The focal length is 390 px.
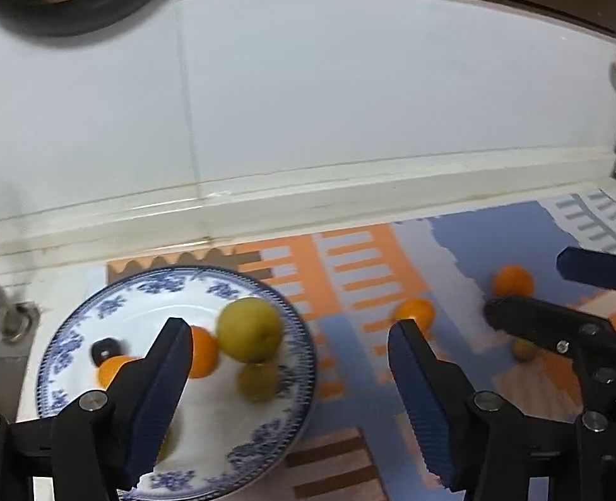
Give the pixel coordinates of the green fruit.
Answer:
[167,439]

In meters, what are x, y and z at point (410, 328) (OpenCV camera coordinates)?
(0.030, 0.023, 0.108)

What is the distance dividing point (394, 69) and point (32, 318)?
17.46 inches

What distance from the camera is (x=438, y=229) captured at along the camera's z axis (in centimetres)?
41.8

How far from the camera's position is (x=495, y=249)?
39.4 cm

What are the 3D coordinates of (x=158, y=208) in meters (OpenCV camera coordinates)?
(-0.152, -0.042, 0.372)

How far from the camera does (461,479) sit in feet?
0.206

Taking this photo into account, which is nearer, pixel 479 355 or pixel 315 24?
pixel 479 355

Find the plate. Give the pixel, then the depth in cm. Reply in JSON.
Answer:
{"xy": [276, 442], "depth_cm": 22.2}

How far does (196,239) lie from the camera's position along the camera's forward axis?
397 mm

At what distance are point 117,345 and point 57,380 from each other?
60 millimetres

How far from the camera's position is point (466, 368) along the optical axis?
10.97 inches

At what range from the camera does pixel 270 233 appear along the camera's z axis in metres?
0.411

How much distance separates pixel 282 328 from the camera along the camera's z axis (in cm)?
27.7

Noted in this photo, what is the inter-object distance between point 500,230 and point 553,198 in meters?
0.147

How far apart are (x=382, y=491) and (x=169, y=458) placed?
0.446 feet

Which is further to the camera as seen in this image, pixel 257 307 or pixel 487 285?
pixel 487 285

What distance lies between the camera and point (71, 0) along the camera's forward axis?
207 millimetres

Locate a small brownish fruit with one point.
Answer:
[526, 350]

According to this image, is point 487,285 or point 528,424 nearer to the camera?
point 528,424
